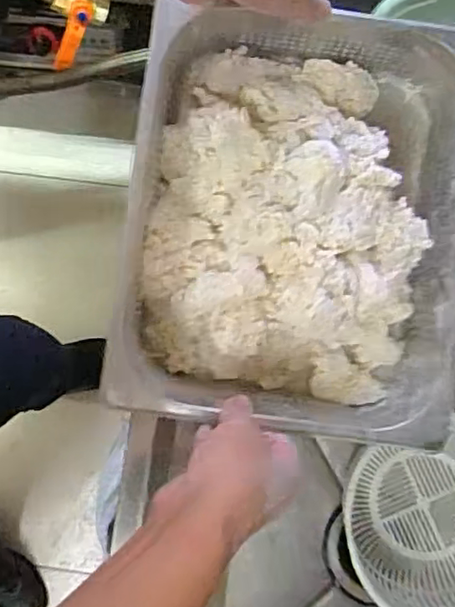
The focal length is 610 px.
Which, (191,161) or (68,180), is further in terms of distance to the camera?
(68,180)

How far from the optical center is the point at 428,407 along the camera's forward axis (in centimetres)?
47.5

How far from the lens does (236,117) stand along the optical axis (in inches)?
17.69

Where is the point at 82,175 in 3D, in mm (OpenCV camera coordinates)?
(-340, -299, 1378)

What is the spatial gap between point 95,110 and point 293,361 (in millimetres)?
1043

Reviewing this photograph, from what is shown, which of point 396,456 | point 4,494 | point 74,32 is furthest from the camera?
point 4,494

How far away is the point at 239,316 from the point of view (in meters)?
0.466

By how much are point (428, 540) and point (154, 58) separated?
23.17 inches

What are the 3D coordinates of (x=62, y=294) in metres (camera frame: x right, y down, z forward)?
(-0.378, -0.021, 1.367)

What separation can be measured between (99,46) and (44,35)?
11.5cm

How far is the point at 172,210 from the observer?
48.8 centimetres

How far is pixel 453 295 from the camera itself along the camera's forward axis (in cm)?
47.9

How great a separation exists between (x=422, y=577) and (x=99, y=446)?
0.826 metres

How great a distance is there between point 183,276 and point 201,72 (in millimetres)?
178

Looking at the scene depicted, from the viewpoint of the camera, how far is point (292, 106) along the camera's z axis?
0.472 meters

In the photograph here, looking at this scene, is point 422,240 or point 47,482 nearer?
point 422,240

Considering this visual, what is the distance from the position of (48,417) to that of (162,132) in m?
1.055

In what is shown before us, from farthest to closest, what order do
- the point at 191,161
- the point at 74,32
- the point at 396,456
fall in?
the point at 74,32
the point at 396,456
the point at 191,161

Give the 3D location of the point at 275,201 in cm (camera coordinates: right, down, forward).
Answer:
(3.6, -7.8, 45.7)

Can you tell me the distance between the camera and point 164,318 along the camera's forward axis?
1.663 feet

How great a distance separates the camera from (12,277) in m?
1.361

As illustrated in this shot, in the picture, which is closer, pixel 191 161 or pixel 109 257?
pixel 191 161

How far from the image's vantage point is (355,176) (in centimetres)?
46.5
